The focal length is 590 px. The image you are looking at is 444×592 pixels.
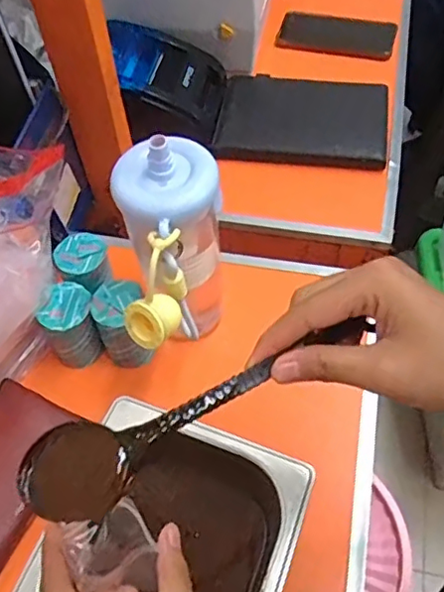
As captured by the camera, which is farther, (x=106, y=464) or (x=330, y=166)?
(x=330, y=166)

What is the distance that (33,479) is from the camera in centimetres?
25.6

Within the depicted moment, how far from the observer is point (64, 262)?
1.843 feet

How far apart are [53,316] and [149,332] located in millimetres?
126

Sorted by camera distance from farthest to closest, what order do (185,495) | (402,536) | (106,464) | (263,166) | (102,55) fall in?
(402,536), (263,166), (185,495), (102,55), (106,464)

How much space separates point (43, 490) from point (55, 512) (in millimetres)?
11

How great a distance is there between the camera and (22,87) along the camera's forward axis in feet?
1.827

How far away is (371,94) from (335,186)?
5.08 inches

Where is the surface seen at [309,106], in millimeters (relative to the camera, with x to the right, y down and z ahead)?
(112, -243, 748)

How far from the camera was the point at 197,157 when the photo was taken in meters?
0.452

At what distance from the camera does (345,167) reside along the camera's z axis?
702mm

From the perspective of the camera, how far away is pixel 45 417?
20.99 inches

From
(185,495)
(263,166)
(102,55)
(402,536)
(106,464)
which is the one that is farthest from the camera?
(402,536)

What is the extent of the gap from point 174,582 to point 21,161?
0.365 metres

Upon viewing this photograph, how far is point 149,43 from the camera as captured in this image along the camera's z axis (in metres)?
0.723

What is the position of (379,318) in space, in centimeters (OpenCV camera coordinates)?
(7.3, 1.0, 27.6)

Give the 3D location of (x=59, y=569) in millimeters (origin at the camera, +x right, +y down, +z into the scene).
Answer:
(-82, 138, 304)

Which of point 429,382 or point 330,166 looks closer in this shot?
point 429,382

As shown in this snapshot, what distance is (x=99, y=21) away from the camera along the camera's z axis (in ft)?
1.674

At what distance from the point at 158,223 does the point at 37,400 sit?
226mm

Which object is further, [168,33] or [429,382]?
[168,33]

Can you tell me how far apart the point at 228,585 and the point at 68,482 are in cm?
42.6

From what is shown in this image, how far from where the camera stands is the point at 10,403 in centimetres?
54.9
